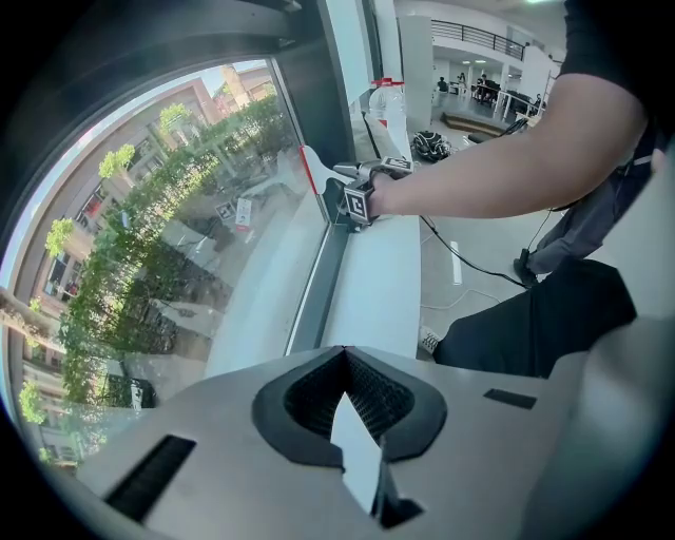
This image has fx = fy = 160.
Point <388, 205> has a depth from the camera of 26.0cm.
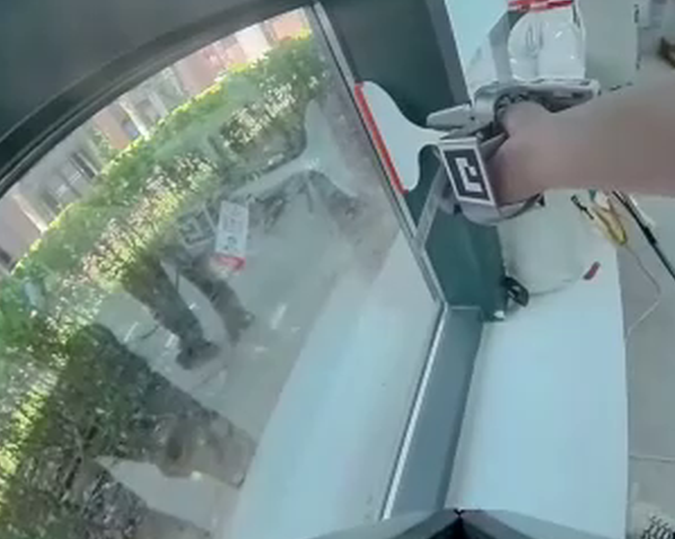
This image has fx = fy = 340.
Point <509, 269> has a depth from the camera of 62.9cm.
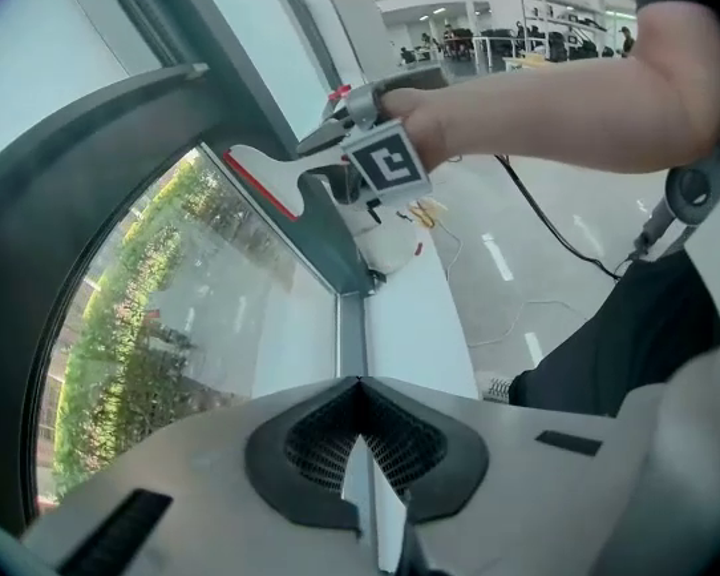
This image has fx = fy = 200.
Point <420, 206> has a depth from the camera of 82.6cm.
